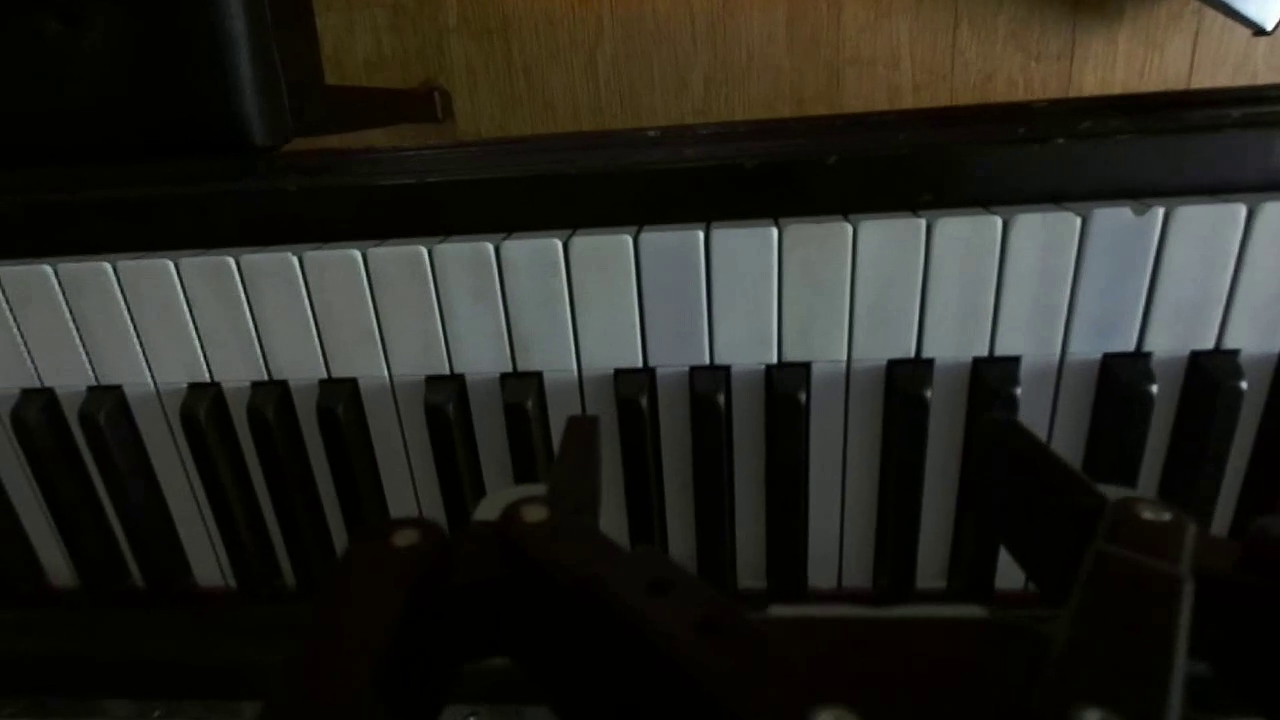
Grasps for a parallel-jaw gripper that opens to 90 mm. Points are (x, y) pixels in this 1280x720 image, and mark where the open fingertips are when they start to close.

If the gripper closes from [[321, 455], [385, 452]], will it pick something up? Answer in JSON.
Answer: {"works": true}

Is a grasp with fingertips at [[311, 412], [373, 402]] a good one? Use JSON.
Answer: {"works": true}

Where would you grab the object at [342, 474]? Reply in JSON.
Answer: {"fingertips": [[319, 449], [386, 447]]}

